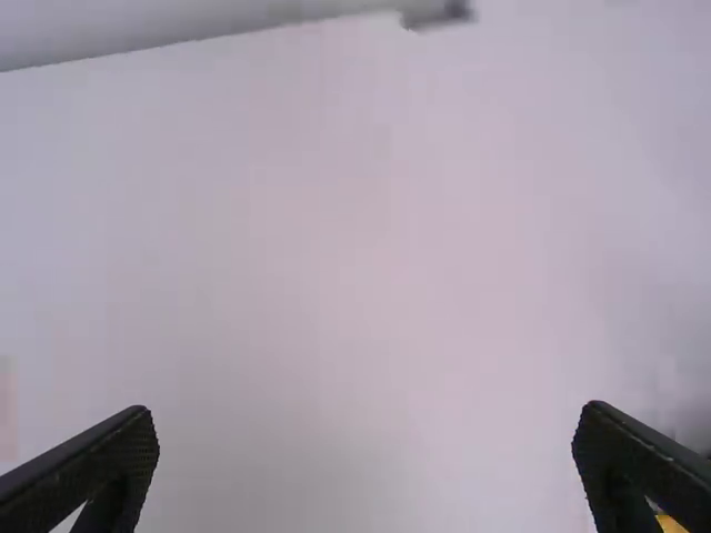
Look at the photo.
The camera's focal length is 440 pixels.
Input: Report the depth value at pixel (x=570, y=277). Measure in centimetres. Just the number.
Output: 29.2
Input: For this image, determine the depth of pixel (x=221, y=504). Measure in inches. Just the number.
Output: 9.3
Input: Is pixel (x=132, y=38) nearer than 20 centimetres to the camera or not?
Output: No.
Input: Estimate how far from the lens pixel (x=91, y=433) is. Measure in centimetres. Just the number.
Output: 7.6
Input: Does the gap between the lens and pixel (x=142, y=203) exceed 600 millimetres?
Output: No.
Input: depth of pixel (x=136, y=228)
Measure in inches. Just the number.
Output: 11.4
